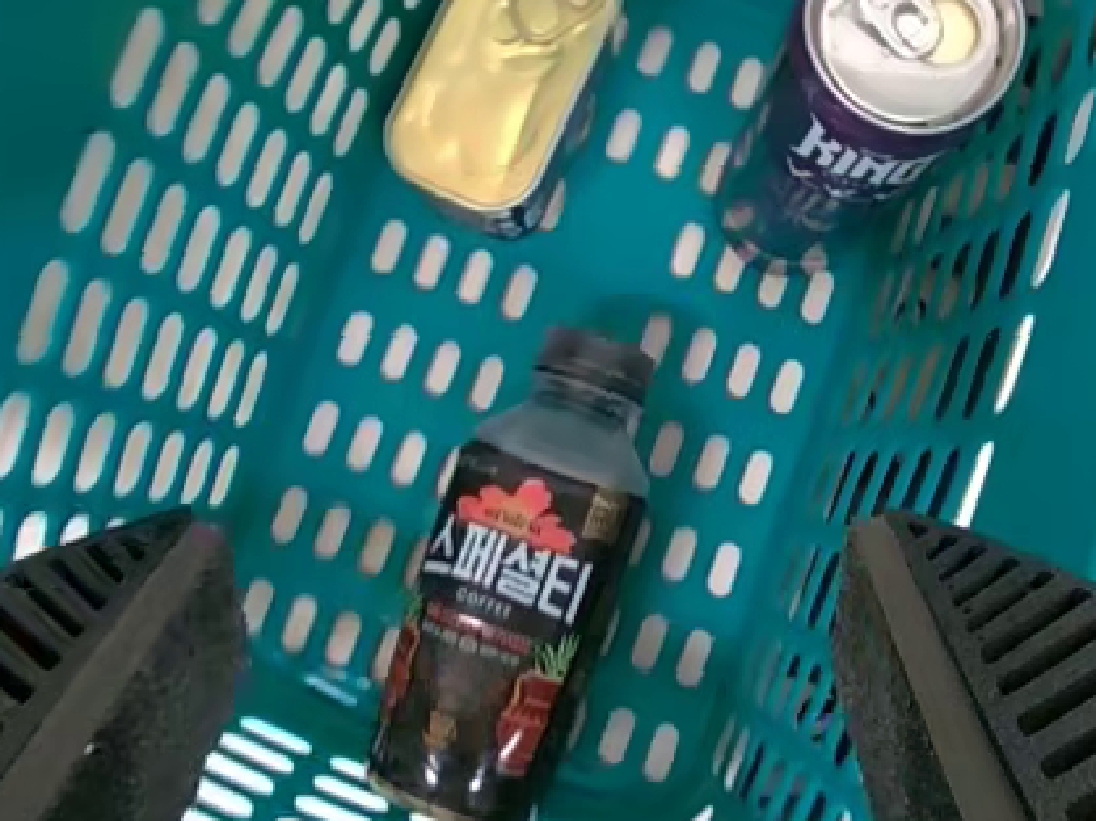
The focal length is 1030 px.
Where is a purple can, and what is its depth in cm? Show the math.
Position in the image: (824, 148)
Edge pixels: (786, 49), (964, 138)
Size in the image = √((964 - 786)² + (138 - 49)²) = 199 px
True size ≈ 4.9 cm
Depth = focal length · true size / size in the image = 1030 · 4.9 / 199 = 25.4 cm
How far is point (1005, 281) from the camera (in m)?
0.277
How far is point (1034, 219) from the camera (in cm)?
26.8
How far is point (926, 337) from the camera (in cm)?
31.3
